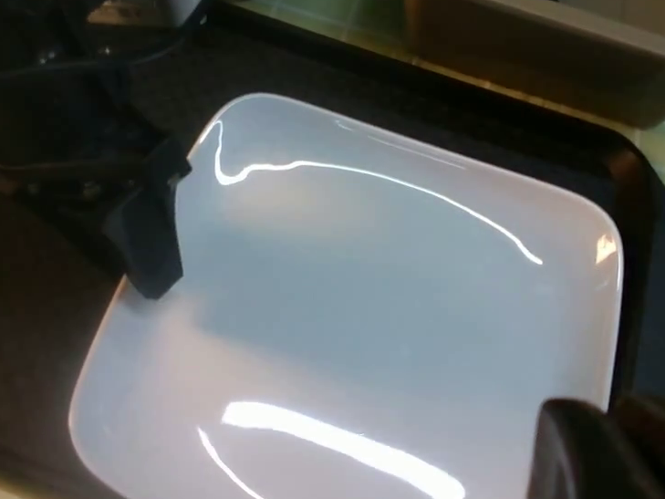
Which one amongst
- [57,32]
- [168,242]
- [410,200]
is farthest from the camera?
[410,200]

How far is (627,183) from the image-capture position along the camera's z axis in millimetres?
482

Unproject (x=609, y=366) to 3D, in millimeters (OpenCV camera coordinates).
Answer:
(139, 59, 422)

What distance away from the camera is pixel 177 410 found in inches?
15.38

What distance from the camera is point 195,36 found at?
49.6cm

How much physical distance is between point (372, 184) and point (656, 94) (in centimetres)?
17.0

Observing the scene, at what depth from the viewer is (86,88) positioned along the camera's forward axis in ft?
1.056

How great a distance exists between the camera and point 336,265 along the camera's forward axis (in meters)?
0.440

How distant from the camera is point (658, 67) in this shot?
1.489ft

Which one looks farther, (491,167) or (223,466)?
(491,167)

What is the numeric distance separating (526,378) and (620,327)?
0.202ft

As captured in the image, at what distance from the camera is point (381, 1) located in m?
0.539

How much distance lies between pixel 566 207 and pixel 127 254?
9.54 inches

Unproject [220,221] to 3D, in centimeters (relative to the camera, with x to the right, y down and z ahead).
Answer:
(-6.1, -1.5, 44.5)

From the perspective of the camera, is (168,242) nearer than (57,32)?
No

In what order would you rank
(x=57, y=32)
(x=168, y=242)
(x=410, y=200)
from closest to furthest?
(x=57, y=32)
(x=168, y=242)
(x=410, y=200)

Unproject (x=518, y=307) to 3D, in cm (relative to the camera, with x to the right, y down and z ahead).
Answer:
(9.7, 3.1, 43.8)

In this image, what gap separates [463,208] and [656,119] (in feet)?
0.446

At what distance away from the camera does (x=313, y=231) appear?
1.472 feet

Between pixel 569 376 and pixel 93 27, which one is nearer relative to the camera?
pixel 93 27

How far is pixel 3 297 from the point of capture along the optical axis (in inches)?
16.04

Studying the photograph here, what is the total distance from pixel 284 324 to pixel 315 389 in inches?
1.48

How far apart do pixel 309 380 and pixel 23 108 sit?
0.611ft
